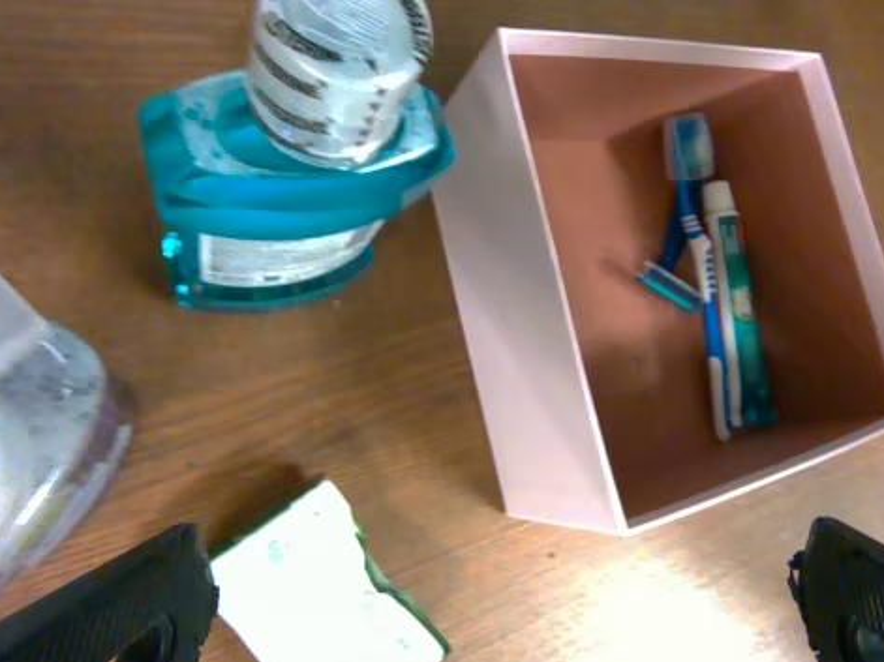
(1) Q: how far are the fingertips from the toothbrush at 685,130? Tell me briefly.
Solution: The gap between the jaw tips and the toothbrush at 685,130 is about 31.1 cm.
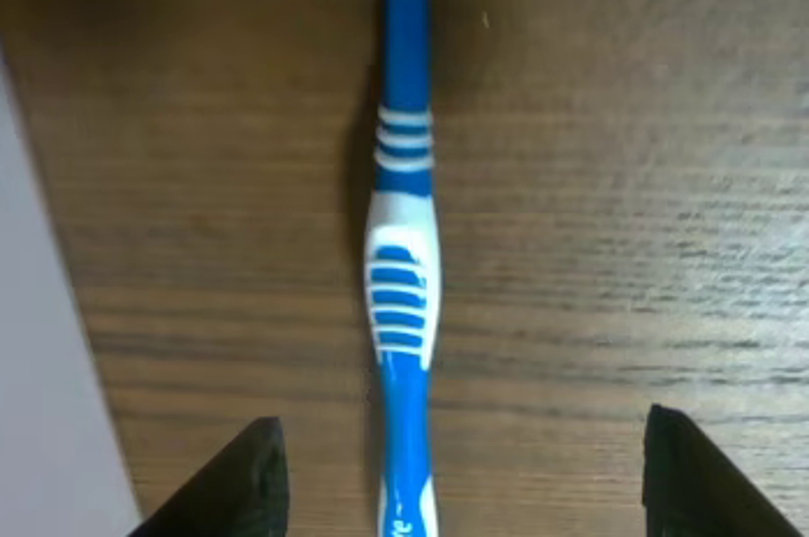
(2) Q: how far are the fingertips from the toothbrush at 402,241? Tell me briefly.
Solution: The gap between the jaw tips and the toothbrush at 402,241 is about 4.6 cm.
